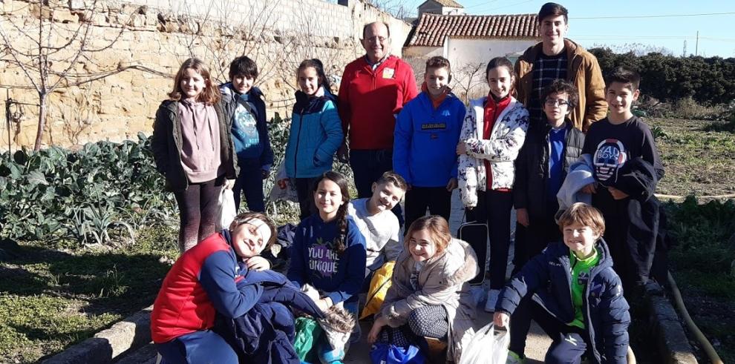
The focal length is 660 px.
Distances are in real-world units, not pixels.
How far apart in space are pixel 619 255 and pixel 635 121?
745 mm

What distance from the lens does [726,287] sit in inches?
182

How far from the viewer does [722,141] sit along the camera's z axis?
13.8 m

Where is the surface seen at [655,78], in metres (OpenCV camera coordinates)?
(10.60, -3.80, 24.44)

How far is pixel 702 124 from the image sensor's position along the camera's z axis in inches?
730

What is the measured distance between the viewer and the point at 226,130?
14.1ft

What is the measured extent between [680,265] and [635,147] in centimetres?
204

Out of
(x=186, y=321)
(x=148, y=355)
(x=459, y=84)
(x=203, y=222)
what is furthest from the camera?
(x=459, y=84)

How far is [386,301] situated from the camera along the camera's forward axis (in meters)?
3.49

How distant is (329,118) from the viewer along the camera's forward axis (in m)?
4.60

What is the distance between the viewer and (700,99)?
24266 mm

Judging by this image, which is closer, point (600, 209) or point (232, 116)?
point (600, 209)

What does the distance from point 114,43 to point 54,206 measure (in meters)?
3.23

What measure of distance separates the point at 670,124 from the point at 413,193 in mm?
16397

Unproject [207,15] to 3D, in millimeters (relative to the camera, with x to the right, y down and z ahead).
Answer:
(-2339, -2431, 9695)

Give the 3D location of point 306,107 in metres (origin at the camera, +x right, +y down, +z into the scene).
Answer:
(-0.43, -0.53, 4.66)

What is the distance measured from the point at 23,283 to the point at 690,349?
410cm

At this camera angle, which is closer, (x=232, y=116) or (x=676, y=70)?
(x=232, y=116)

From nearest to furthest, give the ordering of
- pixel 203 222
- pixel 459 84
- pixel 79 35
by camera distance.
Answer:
pixel 203 222 < pixel 79 35 < pixel 459 84

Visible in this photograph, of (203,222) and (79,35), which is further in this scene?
(79,35)

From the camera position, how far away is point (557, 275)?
323cm

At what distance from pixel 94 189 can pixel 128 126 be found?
10.4 feet

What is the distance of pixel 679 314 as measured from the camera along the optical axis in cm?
405
